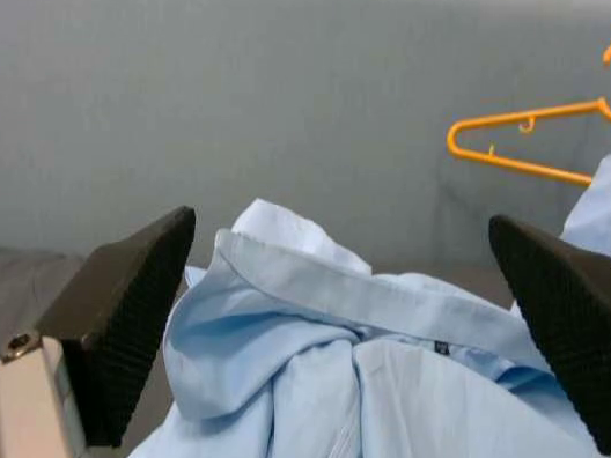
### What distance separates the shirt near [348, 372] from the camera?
~276 mm

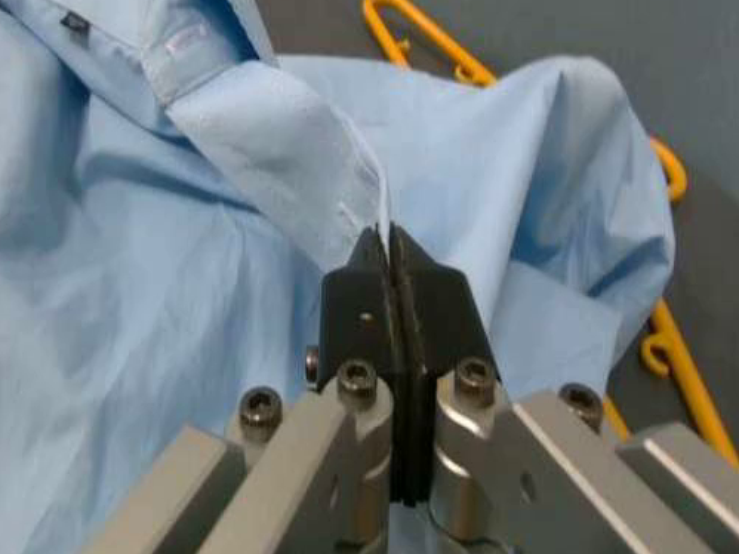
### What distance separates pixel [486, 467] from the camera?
~90 mm

